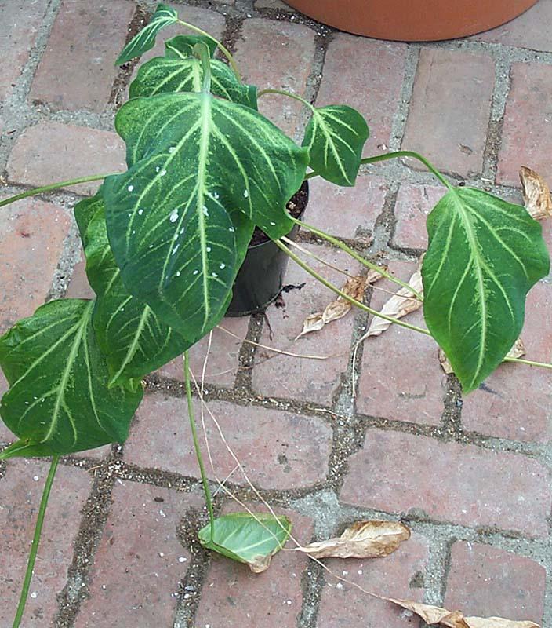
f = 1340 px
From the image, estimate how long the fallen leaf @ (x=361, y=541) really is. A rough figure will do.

0.1 metres

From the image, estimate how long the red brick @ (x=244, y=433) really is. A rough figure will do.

0.2 metres

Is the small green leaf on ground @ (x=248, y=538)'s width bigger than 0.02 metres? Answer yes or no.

yes

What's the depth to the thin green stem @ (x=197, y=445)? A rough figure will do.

1.2 metres

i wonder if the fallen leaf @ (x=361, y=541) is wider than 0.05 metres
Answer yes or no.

no

